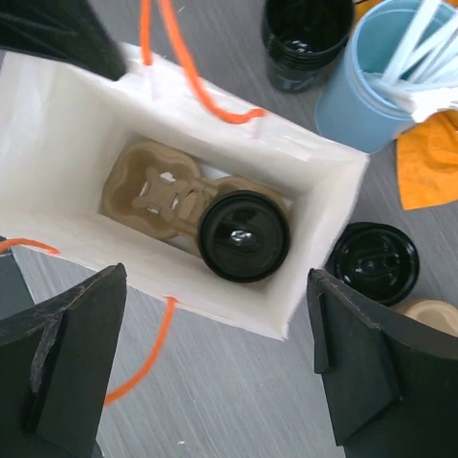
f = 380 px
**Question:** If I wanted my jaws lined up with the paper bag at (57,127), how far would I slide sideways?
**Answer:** Roughly 122 millimetres to the left for the paper bag at (57,127).

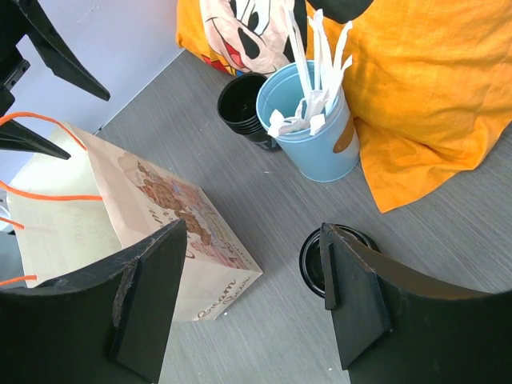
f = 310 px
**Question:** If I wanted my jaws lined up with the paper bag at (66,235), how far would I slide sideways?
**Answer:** Roughly 241 millimetres to the left for the paper bag at (66,235).

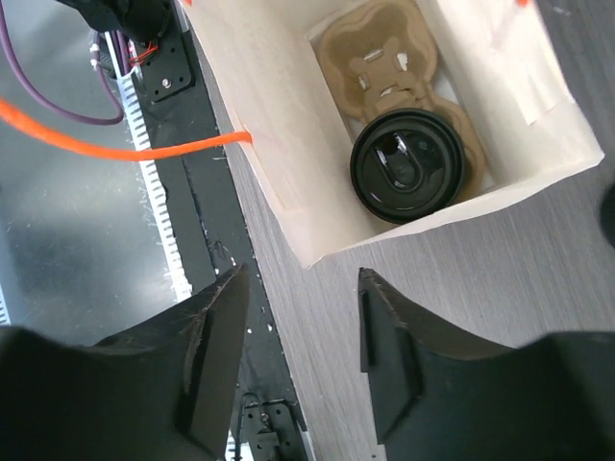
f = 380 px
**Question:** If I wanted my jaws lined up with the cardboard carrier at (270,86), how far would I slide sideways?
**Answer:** Roughly 21 millimetres to the left for the cardboard carrier at (270,86).

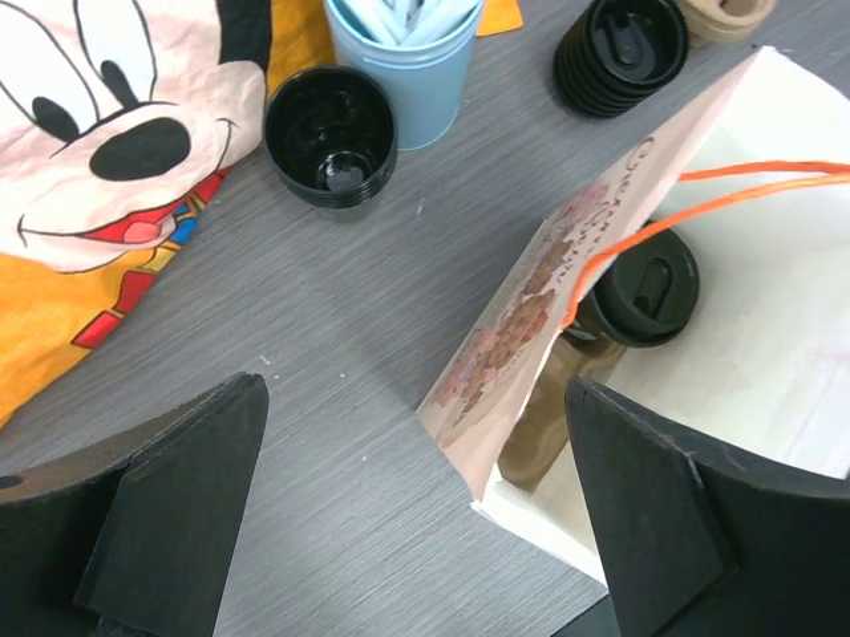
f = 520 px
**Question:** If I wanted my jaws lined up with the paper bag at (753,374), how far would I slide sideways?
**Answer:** Roughly 178 millimetres to the right for the paper bag at (753,374).

